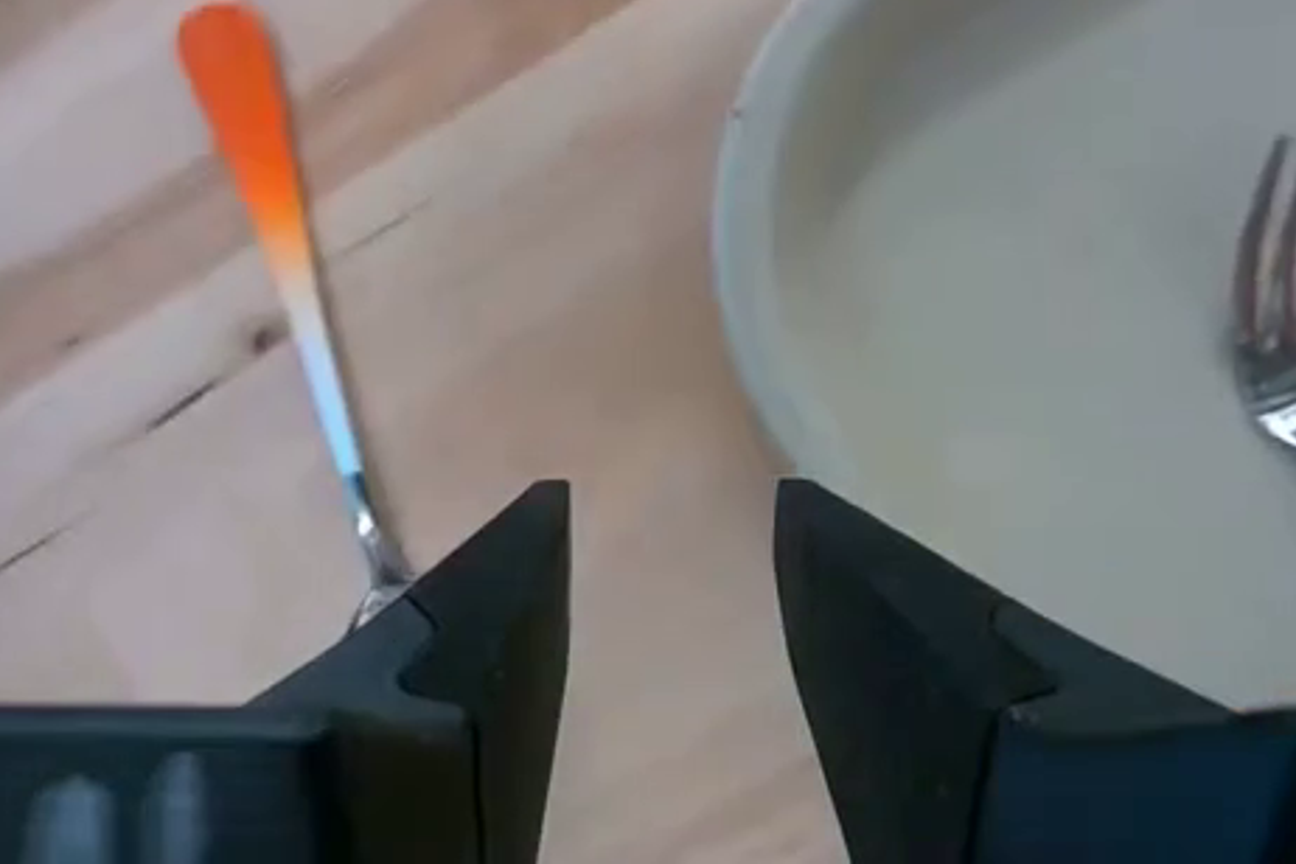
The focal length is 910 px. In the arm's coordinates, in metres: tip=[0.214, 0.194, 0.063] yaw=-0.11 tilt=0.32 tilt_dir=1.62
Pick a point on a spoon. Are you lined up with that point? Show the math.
Spoon: at (295, 304)
Going straight down, the gripper lands at: (672, 450)
Error right in the picture ≈ -0.076 m
Error up in the picture ≈ 0.030 m
Picture right, in the arm's axes = (cos(yaw), sin(yaw)) = (cos(-0.11), sin(-0.11)) = (0.994, -0.110)
Picture up, in the arm's axes = (-sin(yaw), cos(yaw)) = (0.110, 0.994)
Move = error right × picture right + error up × picture up = -0.076 × (0.994, -0.110) + 0.030 × (0.110, 0.994) = (-0.072, 0.038) m
New position = tip + move = (0.214, 0.194) + (-0.072, 0.038) = (0.142, 0.232) m
Distance to move = √((-0.072)² + 0.038²) = 0.081 m
Lined up (within 0.02 m)? 0.081 ≥ 0.02, so no
